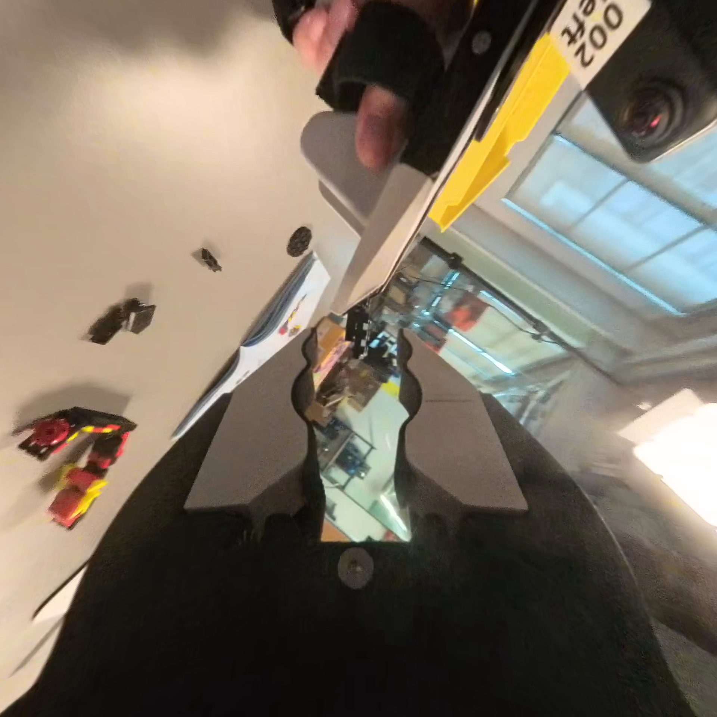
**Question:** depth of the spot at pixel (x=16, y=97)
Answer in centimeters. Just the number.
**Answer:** 9.8

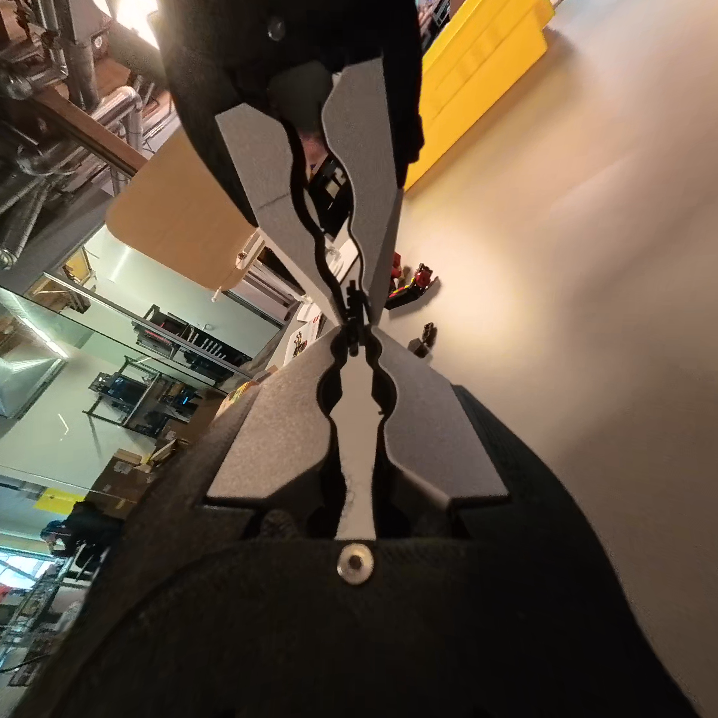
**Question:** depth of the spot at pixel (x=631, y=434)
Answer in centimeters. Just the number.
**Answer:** 12.1

